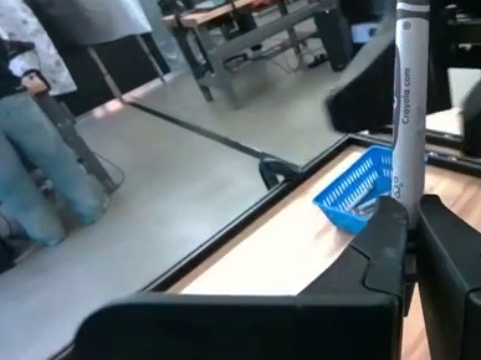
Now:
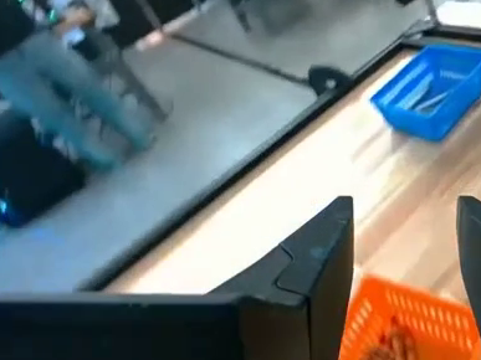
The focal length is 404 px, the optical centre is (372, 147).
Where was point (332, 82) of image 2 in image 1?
[281, 177]
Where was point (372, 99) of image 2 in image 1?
[315, 200]
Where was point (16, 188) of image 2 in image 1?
out of view
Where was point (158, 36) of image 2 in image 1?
[117, 104]
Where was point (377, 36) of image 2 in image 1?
hidden
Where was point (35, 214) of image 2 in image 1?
out of view
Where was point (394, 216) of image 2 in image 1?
hidden
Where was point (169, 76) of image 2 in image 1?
[124, 146]
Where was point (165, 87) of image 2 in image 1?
[119, 157]
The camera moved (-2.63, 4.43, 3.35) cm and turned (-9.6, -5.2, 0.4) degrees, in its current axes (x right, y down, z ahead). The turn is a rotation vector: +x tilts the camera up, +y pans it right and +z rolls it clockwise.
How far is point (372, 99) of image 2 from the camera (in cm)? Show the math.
Match in image 1: (315, 200)
Lens distortion: small
With the camera's turn undone = (315, 200) rotated by (9.6, 5.2, -0.4) degrees = (353, 132)
Parallax in y = 132 - 99 = 33 px
Pixels from centre = 132 - 147 = -15 px
Depth = (focal length * move down - pixels from centre * move ahead) / parallax = (404 * 4.43 - (-15) * 3.35) / 33 = (1789.72 - (-50.25)) / 33 = 1839.97 / 33 = 55.8 cm
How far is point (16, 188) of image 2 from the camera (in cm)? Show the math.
Match in image 1: out of view, so can't triangulate
Estimated depth: about 234.6 cm
